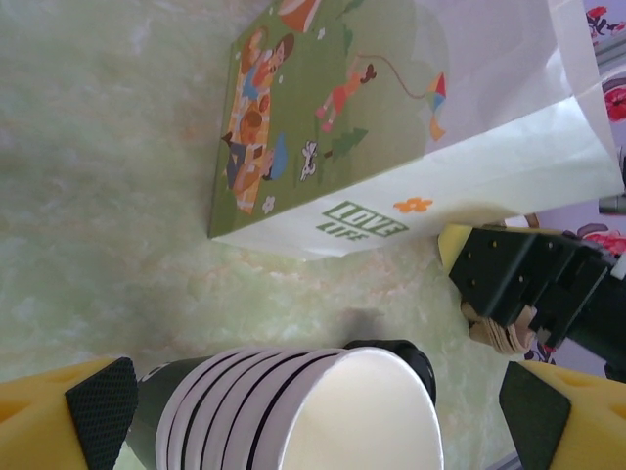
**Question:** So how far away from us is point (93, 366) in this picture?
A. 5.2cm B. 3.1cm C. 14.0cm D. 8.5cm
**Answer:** D

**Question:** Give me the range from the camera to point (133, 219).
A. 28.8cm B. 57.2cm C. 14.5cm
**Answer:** A

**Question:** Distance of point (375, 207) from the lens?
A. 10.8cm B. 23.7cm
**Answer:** B

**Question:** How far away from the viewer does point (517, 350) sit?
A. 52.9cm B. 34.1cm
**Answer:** A

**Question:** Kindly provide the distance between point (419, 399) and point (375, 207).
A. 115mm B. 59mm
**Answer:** A

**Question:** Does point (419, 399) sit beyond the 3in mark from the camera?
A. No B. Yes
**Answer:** B

